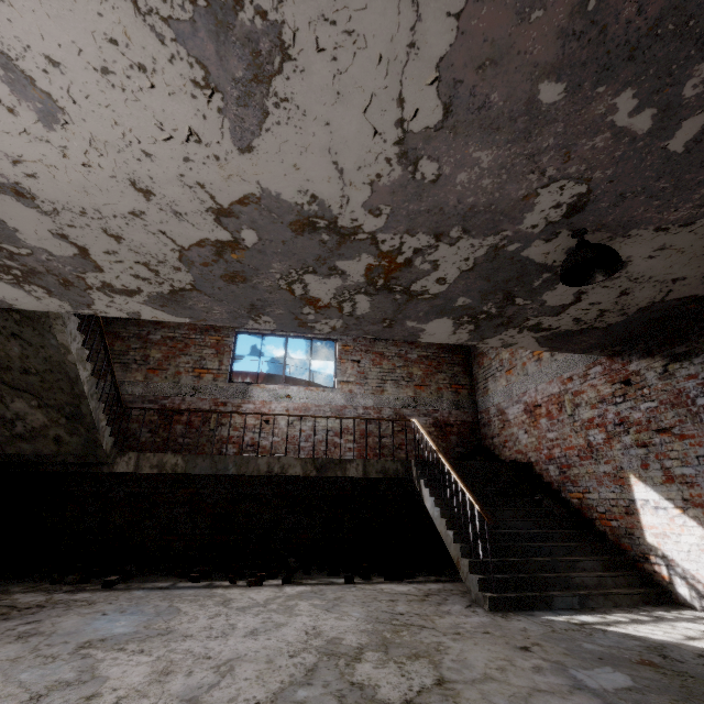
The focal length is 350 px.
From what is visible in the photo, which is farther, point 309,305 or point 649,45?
point 309,305

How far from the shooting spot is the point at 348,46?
172cm

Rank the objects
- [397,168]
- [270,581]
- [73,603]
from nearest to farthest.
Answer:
[397,168], [73,603], [270,581]

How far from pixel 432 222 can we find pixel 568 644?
12.4 ft

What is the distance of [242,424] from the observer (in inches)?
316

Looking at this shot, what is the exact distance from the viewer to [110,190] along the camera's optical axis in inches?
101

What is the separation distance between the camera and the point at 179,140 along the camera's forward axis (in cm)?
219

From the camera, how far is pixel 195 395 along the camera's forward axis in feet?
26.5

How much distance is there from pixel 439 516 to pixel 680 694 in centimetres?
316

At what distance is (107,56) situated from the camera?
1.77 m

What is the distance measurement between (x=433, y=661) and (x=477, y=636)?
746 millimetres

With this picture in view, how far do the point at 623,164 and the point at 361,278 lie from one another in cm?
216

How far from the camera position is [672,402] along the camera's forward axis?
443 centimetres

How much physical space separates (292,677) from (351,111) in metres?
3.67

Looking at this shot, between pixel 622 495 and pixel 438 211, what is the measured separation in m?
5.01

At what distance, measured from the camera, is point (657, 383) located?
463 centimetres

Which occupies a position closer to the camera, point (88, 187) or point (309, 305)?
point (88, 187)

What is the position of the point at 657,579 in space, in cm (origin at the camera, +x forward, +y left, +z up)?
(446, -387, -288)

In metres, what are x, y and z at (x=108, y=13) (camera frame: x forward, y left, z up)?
(1.61, 1.12, 1.55)

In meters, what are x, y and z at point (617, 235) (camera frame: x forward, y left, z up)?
(2.94, -2.22, 0.97)

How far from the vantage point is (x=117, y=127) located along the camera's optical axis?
2.11 meters

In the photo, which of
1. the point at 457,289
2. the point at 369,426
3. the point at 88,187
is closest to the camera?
the point at 88,187

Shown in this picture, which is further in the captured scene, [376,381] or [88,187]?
[376,381]
